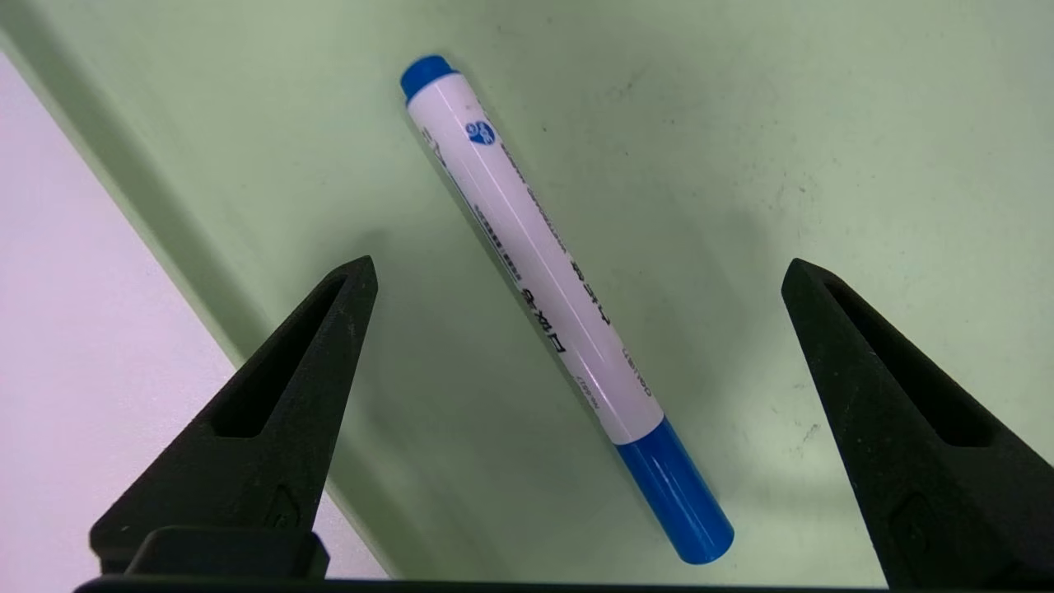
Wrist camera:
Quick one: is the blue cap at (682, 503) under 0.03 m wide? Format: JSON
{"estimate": true}
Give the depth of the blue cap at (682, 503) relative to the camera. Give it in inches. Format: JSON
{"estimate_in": 5.4}
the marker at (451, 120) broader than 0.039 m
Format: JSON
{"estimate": false}
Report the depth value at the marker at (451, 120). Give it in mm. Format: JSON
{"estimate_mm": 125}
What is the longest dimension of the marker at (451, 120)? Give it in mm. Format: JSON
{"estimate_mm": 145}
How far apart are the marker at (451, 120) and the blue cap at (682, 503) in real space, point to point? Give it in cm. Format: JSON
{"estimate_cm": 11.1}
